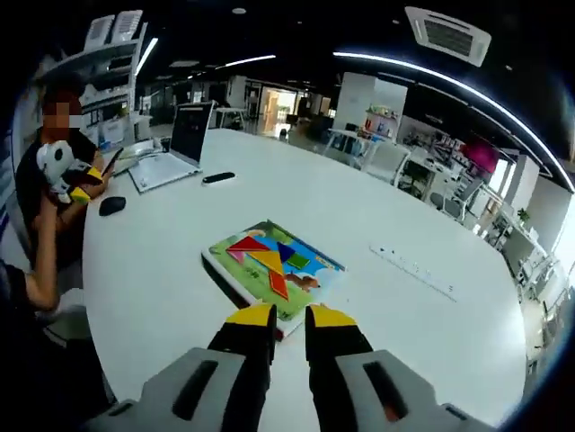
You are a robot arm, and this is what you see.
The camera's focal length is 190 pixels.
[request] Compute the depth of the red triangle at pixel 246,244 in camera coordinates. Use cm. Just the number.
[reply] 35.3
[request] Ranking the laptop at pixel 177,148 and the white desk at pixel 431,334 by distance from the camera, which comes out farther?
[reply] laptop
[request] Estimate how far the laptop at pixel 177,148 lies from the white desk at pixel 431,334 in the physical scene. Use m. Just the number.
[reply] 1.075
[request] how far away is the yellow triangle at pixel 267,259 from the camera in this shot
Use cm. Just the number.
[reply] 32.7
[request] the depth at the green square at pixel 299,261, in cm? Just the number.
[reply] 33.3
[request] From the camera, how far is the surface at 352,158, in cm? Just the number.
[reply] 408.4
